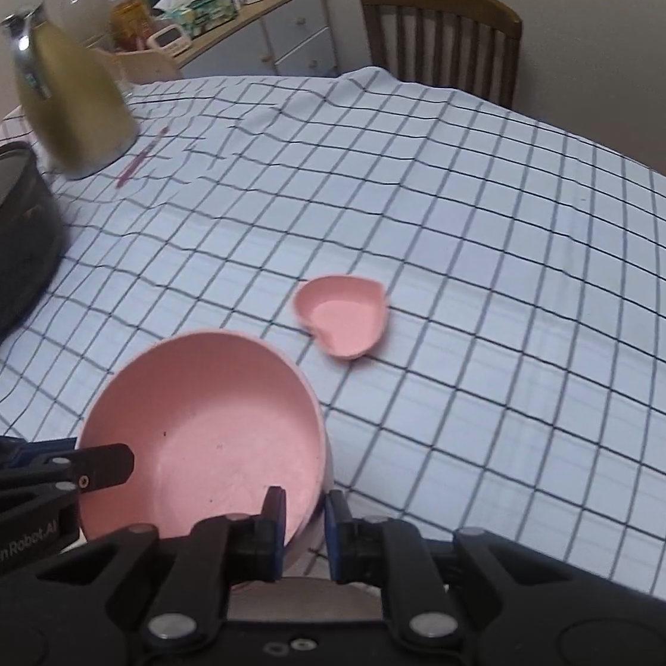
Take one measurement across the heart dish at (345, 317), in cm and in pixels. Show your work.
True span ~ 6.9 cm
Edges: (296, 318), (388, 318)
Span in pixels = 388 - 296 = 92 px
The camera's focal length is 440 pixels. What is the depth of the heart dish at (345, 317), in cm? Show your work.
Depth = focal length * true span / span in pixels = 440 * 6.9 / 92 = 33.0 cm
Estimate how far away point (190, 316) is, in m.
0.377
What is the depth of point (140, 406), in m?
0.192
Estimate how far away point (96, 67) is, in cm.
43.7
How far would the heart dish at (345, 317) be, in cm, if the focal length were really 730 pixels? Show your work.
Depth = focal length * true span / span in pixels = 730 * 6.9 / 92 = 54.8 cm
